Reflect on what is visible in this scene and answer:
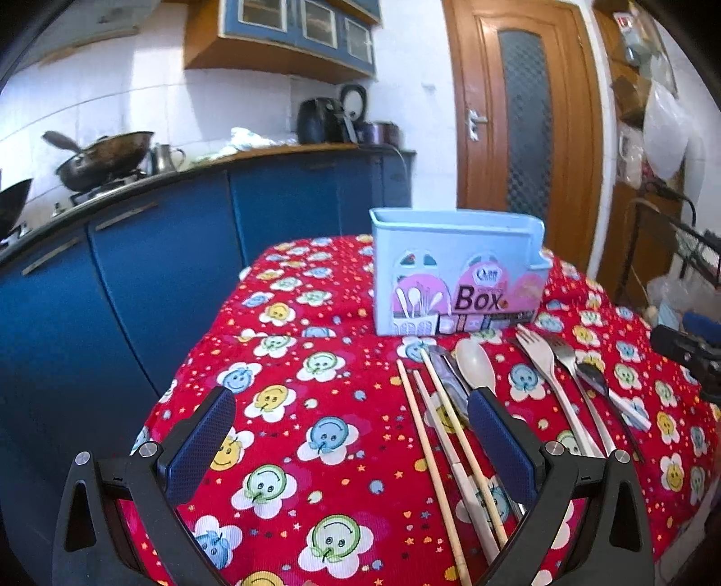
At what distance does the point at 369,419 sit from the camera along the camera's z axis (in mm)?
182

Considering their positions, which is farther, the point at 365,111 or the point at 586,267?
the point at 365,111

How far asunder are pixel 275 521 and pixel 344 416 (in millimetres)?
88

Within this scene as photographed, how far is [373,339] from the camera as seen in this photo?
0.261 m

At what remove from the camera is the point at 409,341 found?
0.253 metres

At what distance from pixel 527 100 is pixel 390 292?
155.6 centimetres

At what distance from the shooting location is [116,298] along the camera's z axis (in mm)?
429

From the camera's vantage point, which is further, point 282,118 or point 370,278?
point 282,118

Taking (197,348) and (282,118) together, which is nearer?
(197,348)

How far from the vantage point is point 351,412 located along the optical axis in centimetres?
18.7

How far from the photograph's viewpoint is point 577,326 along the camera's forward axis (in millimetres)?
241

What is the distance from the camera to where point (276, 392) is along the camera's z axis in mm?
206

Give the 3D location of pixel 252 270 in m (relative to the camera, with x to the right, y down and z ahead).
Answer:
(-0.163, -0.061, 0.423)

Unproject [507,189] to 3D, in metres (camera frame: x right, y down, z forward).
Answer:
(0.838, -0.653, 1.262)

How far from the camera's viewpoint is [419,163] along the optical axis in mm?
1473

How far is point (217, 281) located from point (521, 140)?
1.545 meters

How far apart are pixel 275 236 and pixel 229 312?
0.533 m

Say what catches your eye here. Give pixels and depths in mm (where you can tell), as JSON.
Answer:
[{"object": "light blue utensil box", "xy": [455, 275], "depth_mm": 231}, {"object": "black spoon", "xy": [592, 374]}, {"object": "wooden door", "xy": [527, 112], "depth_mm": 975}, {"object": "wok", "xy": [104, 157]}, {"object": "metal fork", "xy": [570, 355], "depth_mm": 194}, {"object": "red flowered tablecloth", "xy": [315, 383], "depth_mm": 213}]
